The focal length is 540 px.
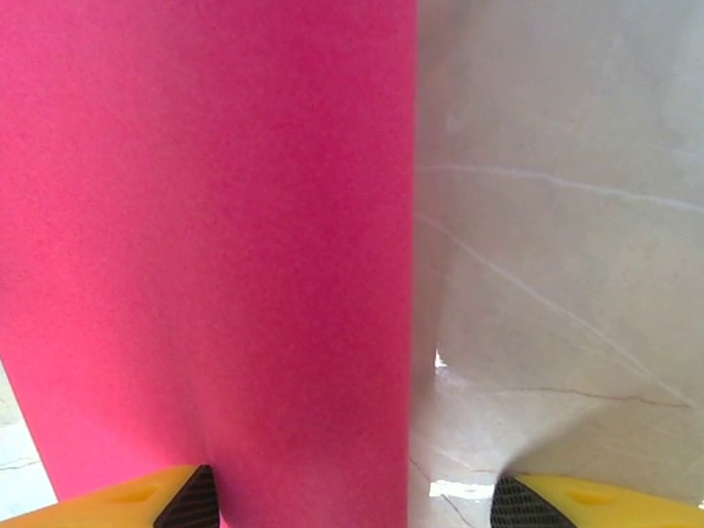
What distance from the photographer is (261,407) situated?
0.294 feet

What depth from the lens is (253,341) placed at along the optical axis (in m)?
0.085

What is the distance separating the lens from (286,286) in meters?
0.079

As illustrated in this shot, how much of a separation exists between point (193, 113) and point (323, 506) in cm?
7.0

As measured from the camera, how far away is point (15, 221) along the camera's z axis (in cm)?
9.0

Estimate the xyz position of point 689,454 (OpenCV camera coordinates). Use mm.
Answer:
(48, 27, 75)

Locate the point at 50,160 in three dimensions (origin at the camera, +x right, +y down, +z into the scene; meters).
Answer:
(-0.046, -0.016, 0.083)

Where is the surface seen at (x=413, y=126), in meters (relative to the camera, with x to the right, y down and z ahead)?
(0.007, -0.017, 0.066)

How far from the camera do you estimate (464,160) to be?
67mm

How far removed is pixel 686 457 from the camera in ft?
0.246

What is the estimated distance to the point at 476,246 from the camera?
7.1 centimetres

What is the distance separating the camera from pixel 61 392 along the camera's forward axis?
0.107 meters

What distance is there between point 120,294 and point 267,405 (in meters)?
0.031

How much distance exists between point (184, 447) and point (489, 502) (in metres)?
0.057

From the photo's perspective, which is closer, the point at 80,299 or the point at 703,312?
the point at 703,312

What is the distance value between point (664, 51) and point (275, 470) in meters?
0.084

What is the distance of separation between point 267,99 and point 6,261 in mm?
60

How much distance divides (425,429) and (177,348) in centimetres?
4.4

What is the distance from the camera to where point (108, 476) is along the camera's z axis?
0.375 feet

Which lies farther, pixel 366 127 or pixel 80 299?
pixel 80 299
